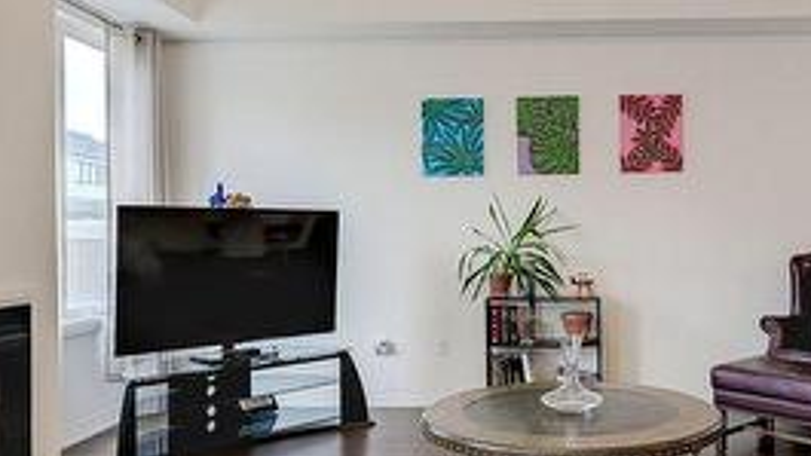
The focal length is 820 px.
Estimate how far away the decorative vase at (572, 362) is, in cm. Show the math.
Endpoints: (589, 314), (563, 414)
Real span ≈ 37.9 cm
Span in pixels = √((589 − 563)² + (414 − 314)²) = 103 px
Distance from the camera = focal length × real span / span in pixels = 820 × 37.9 / 103 = 301.7 cm
